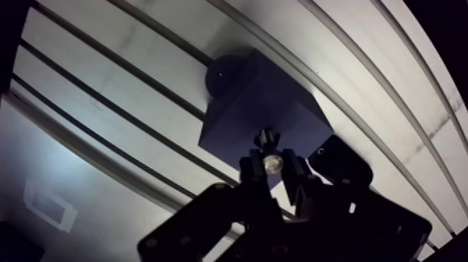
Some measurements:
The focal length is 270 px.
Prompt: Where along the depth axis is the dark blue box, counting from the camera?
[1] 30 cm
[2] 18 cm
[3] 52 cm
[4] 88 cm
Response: 2

